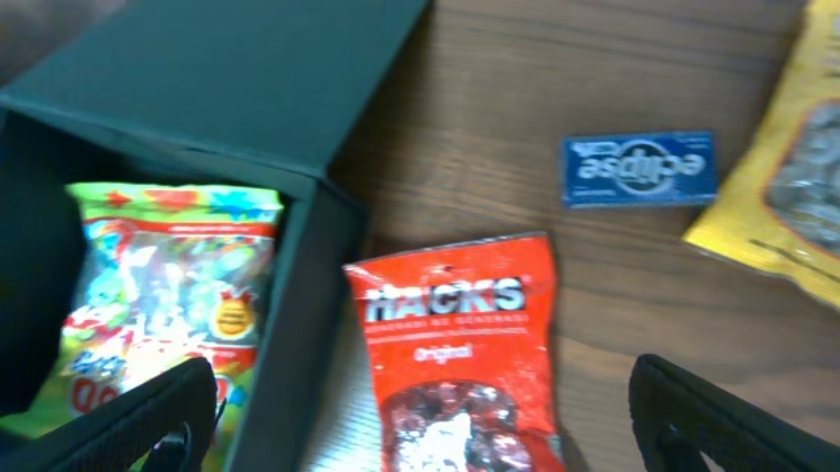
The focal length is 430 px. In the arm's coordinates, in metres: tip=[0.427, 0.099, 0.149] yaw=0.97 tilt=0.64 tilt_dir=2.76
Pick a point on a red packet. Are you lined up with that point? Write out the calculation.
Red packet: pixel (452, 354)
Spot straight below the gripper: (458, 350)
Error right in the image ≈ -0.003 m
Error up in the image ≈ -0.002 m
Image right, in the arm's axes = (cos(yaw), sin(yaw)) = (cos(0.97), sin(0.97)) = (0.565, 0.825)
Image up, in the arm's axes = (-sin(yaw), cos(yaw)) = (-0.825, 0.565)
Move = error right * image right + error up * image up = -0.003 * (0.565, 0.825) + (-0.002) * (-0.825, 0.565) = (0.000, -0.004) m
New position = tip + move = (0.427, 0.099) + (0.000, -0.004) = (0.427, 0.095) m
Distance to move = sqrt(0.000^2 + (-0.004)^2) = 0.004 m
Lined up (within 0.02 m)? 0.004 < 0.02, so yes
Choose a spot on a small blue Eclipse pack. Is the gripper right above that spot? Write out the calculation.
Small blue Eclipse pack: pixel (641, 167)
Spot straight below the gripper: (458, 350)
Error right in the image ≈ 0.098 m
Error up in the image ≈ 0.095 m
Image right, in the arm's axes = (cos(yaw), sin(yaw)) = (cos(0.97), sin(0.97)) = (0.565, 0.825)
Image up, in the arm's axes = (-sin(yaw), cos(yaw)) = (-0.825, 0.565)
Move = error right * image right + error up * image up = 0.098 * (0.565, 0.825) + 0.095 * (-0.825, 0.565) = (-0.023, 0.135) m
New position = tip + move = (0.427, 0.099) + (-0.023, 0.135) = (0.404, 0.234) m
Distance to move = sqrt((-0.023)^2 + 0.135^2) = 0.137 m
Lined up (within 0.02 m)? 0.137 >= 0.02, so no
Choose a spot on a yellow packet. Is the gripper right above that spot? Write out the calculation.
Yellow packet: pixel (788, 171)
Spot straight below the gripper: (458, 350)
Error right in the image ≈ 0.165 m
Error up in the image ≈ 0.088 m
Image right, in the arm's axes = (cos(yaw), sin(yaw)) = (cos(0.97), sin(0.97)) = (0.565, 0.825)
Image up, in the arm's axes = (-sin(yaw), cos(yaw)) = (-0.825, 0.565)
Move = error right * image right + error up * image up = 0.165 * (0.565, 0.825) + 0.088 * (-0.825, 0.565) = (0.021, 0.186) m
New position = tip + move = (0.427, 0.099) + (0.021, 0.186) = (0.448, 0.285) m
Distance to move = sqrt(0.021^2 + 0.186^2) = 0.187 m
Lined up (within 0.02 m)? 0.187 >= 0.02, so no
